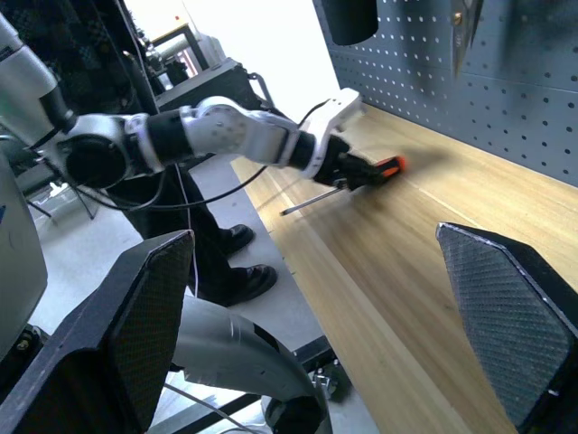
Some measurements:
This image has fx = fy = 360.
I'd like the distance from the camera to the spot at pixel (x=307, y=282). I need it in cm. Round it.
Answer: 40 centimeters or so.
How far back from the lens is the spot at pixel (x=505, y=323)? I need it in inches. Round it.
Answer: It's roughly 3 inches from the lens.
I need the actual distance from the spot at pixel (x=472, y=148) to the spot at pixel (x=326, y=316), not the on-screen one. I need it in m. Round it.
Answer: 0.30 meters
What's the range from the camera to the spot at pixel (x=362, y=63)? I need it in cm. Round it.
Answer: 67 centimeters from the camera.
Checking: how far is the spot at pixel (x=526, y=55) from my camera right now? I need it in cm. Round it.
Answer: About 34 centimeters.
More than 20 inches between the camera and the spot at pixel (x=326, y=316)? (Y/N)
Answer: N
